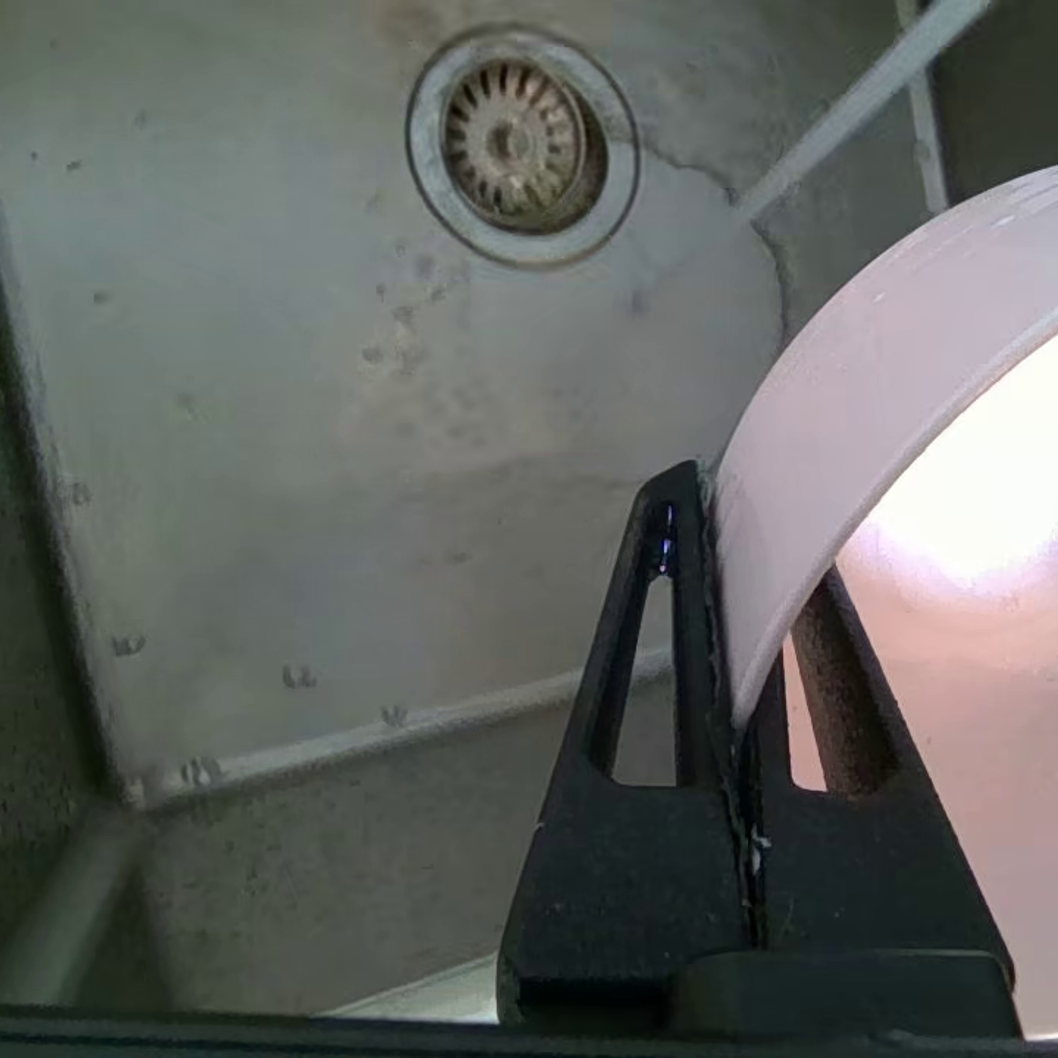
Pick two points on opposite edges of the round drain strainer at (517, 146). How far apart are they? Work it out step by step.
Actual size ≈ 11.7 cm
Opposite edges: (409, 146), (635, 146)
Apparent size = 635 - 409 = 226 px
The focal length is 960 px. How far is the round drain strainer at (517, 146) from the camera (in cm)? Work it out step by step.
Depth = focal length · actual size / apparent size = 960 · 11.7 / 226 = 49.7 cm
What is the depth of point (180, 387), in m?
0.423
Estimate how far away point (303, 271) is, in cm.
44.2
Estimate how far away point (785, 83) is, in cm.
52.8
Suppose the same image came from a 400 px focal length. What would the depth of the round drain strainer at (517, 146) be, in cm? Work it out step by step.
Depth = focal length · actual size / apparent size = 400 · 11.7 / 226 = 20.7 cm
